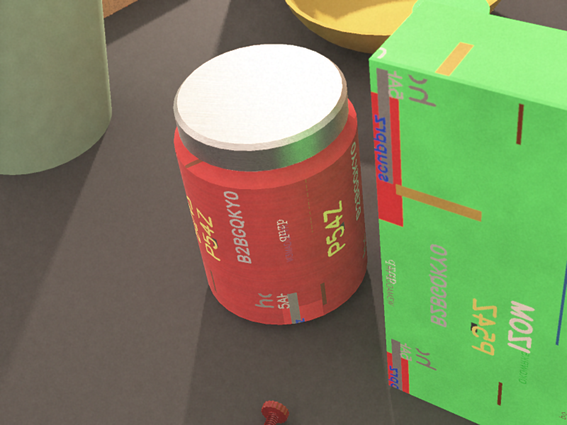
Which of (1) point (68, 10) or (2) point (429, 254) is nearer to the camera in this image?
(2) point (429, 254)

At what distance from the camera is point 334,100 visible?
1.277 feet

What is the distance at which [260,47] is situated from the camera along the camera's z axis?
1.394ft

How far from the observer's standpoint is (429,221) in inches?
13.07

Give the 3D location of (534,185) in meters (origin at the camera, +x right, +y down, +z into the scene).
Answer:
(0.079, -0.008, 0.294)

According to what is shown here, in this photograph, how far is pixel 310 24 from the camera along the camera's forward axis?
580 mm

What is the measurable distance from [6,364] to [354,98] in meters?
0.261

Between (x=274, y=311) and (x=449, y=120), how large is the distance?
170 millimetres

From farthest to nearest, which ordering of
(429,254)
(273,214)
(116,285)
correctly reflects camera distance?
(116,285) > (273,214) > (429,254)

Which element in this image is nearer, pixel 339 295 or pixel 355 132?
pixel 355 132

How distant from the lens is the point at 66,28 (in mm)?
502

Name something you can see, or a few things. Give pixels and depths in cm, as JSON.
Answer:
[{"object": "jar", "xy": [273, 181], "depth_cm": 38.4}]

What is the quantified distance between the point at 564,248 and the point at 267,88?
0.153 metres

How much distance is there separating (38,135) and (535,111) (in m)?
0.340

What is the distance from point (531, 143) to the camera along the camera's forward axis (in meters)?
0.284

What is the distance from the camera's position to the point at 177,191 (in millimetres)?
532

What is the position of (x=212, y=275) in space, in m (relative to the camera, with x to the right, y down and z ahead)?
(-0.034, 0.030, 0.446)

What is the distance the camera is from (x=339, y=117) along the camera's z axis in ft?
1.273
